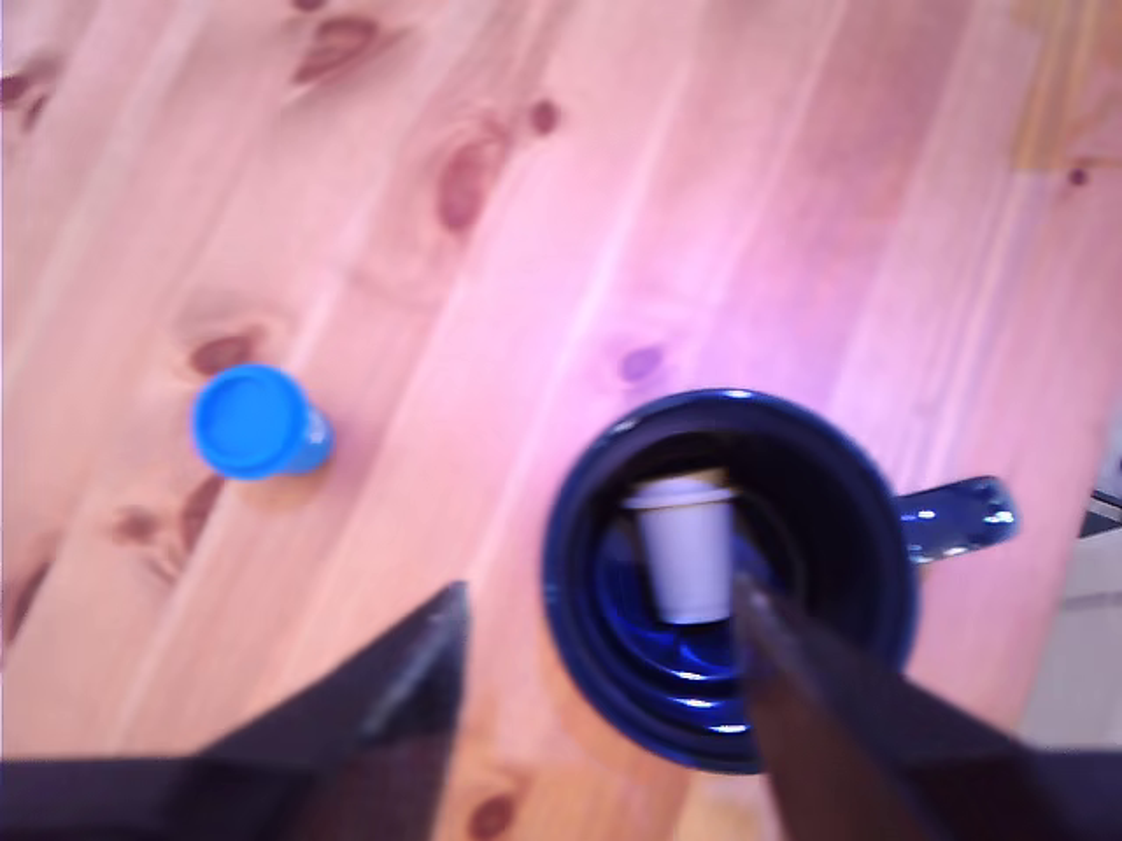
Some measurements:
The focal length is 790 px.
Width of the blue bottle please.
about 4.1 cm

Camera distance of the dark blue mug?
about 21.1 cm

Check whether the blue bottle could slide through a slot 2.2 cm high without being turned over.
no

